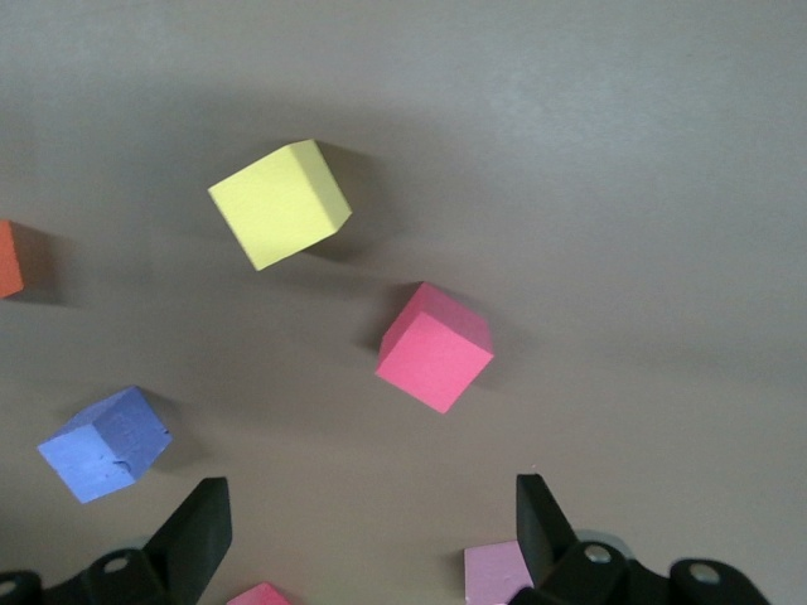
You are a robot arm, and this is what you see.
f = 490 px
### Working up from the photo's lower edge, would the yellow block @ (x=281, y=204) be met sooner than the pink block @ (x=435, y=347)?
A: no
B: yes
A: no

### If a wiper moved leftward across the whole photo, which would it pass later, the yellow block @ (x=281, y=204) or the orange block @ (x=9, y=264)?
A: the orange block
B: the yellow block
A: the orange block

### If I tell a helper to swap the orange block @ (x=9, y=264) with the pink block @ (x=435, y=347), in which direction would they carry the pink block @ (x=435, y=347) across the image, left or right?
A: right
B: left
B: left

### Sweeping your gaze from the left side of the picture, which of the yellow block @ (x=281, y=204) or the pink block @ (x=435, y=347) would you notice later?
A: the yellow block
B: the pink block
B: the pink block

